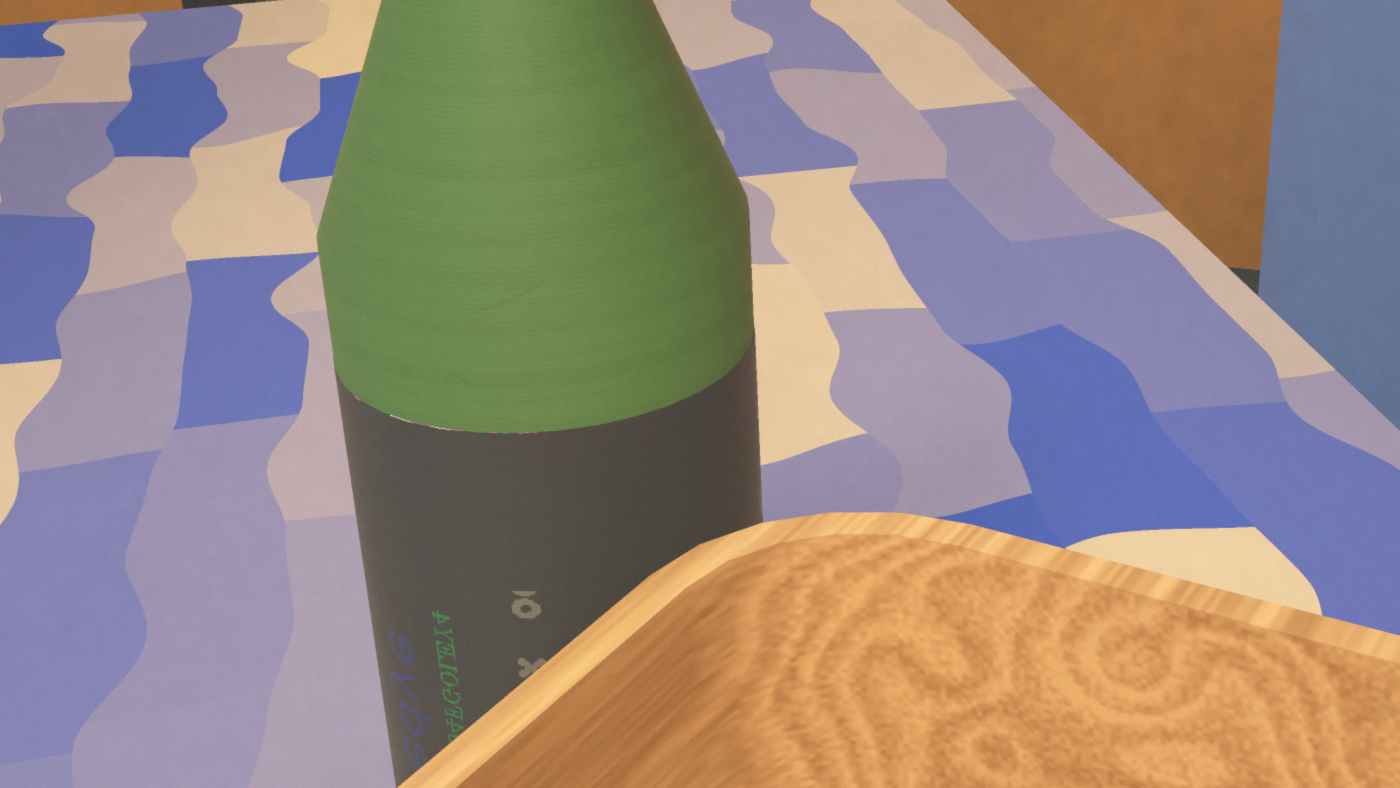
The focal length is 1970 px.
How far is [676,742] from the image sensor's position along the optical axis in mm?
202

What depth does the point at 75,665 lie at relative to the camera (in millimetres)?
351

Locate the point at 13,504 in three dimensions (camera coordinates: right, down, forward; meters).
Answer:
(-0.141, 0.023, 0.405)

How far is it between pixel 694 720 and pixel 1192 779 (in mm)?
51

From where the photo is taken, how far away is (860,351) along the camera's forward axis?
0.45 meters

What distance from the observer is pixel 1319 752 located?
7.42 inches

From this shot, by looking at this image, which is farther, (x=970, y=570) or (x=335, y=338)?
(x=335, y=338)

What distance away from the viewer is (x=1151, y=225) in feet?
1.67

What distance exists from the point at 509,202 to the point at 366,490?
4.4cm

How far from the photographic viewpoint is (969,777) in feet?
0.70

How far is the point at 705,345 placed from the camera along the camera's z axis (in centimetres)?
22.4

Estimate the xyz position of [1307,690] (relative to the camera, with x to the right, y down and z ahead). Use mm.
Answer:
(57, 28, 186)

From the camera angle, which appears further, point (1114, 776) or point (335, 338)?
point (335, 338)

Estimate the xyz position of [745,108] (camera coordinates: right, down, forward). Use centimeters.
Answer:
(1.4, -8.8, 61.1)

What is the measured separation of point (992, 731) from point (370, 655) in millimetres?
166

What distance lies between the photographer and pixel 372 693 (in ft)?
1.11

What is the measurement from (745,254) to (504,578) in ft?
0.15

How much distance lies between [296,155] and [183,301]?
0.353 feet

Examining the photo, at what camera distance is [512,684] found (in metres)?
0.23
